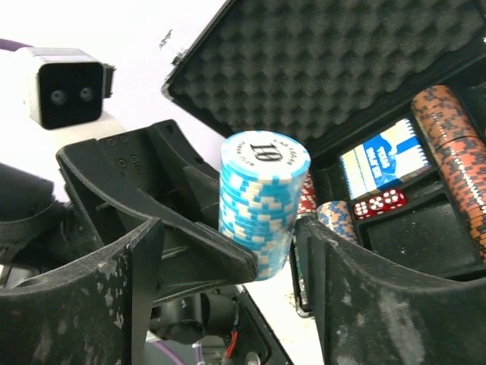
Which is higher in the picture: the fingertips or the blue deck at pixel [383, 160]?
The blue deck at pixel [383, 160] is higher in the picture.
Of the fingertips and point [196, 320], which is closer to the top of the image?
The fingertips are nearer the top of the image than point [196, 320].
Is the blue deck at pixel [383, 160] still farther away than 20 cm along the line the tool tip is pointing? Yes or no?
no
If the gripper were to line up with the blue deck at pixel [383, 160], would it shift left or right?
Pretty sure it's right.
